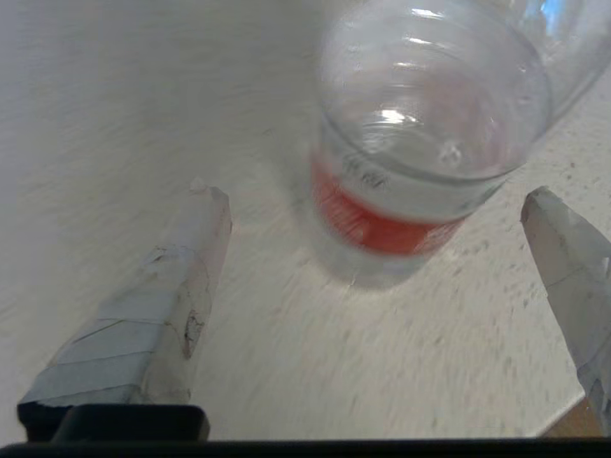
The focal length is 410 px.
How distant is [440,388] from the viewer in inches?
6.87

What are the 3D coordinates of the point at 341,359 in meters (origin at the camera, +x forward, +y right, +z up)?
(0.176, 0.016, -0.056)

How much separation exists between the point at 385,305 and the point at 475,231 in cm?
6.1

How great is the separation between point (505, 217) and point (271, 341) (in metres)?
0.133

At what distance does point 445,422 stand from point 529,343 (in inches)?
2.18

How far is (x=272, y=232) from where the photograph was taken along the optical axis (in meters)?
0.192

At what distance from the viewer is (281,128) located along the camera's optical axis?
209 millimetres

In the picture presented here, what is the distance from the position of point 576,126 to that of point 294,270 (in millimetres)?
186

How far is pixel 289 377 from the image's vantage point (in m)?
0.171

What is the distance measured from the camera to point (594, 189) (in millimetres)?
212

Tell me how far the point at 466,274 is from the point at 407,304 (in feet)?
0.112

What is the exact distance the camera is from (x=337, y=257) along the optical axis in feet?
0.621

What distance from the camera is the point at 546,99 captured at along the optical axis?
0.231m

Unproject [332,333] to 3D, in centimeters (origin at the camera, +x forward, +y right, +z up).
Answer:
(18.0, 1.2, -4.6)

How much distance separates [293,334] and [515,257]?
0.382 feet

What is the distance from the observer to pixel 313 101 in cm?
21.7

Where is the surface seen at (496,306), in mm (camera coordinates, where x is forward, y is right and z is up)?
(188, 91, -37)

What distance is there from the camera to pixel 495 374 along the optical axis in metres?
0.177
